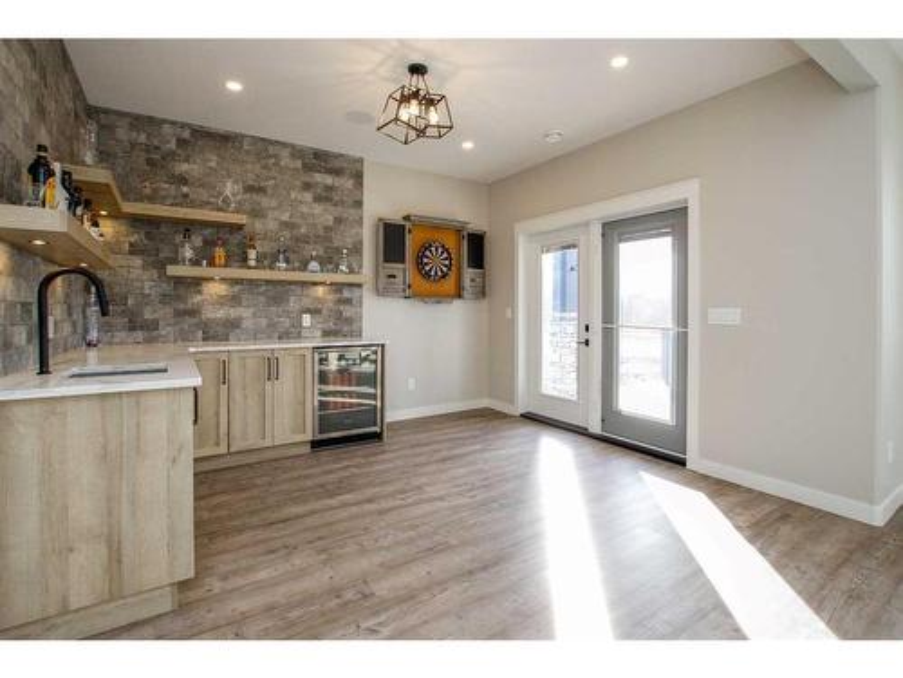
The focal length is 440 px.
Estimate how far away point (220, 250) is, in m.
3.973
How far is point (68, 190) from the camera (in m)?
2.219
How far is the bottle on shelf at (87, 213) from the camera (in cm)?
291.6
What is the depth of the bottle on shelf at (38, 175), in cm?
185.6
